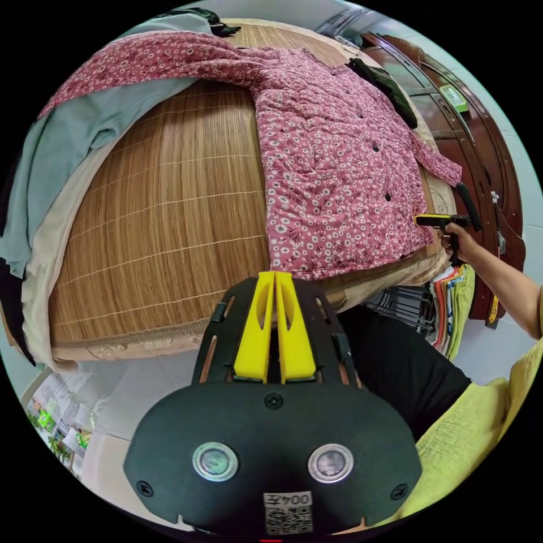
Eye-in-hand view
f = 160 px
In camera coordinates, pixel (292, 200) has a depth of 204 millimetres.
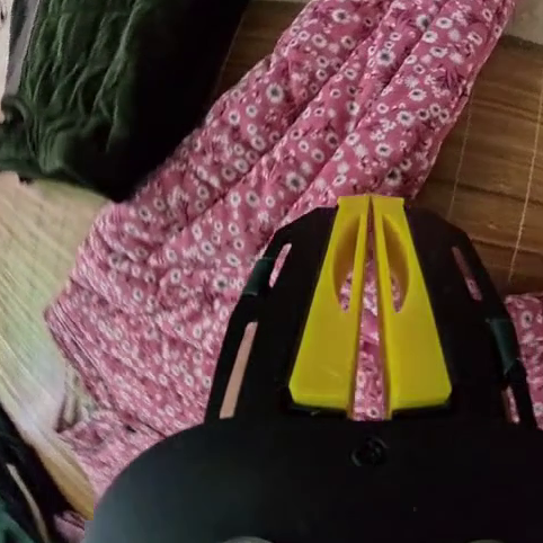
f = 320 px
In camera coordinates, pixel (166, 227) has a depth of 256 millimetres.
